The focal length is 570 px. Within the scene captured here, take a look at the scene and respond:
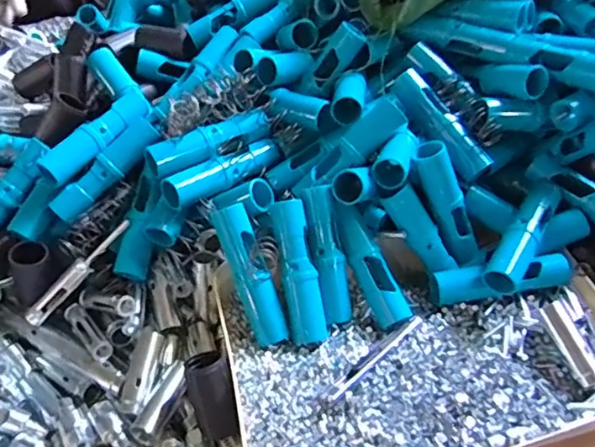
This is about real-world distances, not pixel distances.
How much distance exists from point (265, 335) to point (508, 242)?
9.03 inches

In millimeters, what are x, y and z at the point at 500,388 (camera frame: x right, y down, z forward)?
(160, 130, 448)

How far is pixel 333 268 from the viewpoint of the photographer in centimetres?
49.2

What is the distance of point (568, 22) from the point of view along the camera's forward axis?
0.586m

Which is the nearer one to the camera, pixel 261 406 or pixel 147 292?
pixel 261 406

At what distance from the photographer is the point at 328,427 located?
41.5 centimetres

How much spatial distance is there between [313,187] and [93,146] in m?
0.211

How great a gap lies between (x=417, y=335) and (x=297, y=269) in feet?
0.380

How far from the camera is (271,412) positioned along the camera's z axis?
1.396 feet

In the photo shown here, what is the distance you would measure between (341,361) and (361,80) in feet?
0.892

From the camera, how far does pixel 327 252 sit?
0.491 meters

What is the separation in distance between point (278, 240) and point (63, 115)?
27.1cm

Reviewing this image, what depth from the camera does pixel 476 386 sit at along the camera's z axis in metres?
0.447

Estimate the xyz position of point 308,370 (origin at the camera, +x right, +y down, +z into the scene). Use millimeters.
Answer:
(9, 119, 455)

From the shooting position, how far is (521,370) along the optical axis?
0.464m

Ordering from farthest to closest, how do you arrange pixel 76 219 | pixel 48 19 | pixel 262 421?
pixel 48 19
pixel 76 219
pixel 262 421

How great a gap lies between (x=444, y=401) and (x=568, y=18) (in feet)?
1.371

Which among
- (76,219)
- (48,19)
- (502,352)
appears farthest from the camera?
(48,19)

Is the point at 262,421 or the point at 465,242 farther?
the point at 465,242

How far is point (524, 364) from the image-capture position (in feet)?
1.539

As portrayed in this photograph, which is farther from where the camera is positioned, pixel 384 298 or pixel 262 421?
pixel 384 298

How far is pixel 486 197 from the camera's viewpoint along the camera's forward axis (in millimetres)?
541

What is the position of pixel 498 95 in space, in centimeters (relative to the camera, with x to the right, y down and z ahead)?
(19.1, -12.1, 54.4)
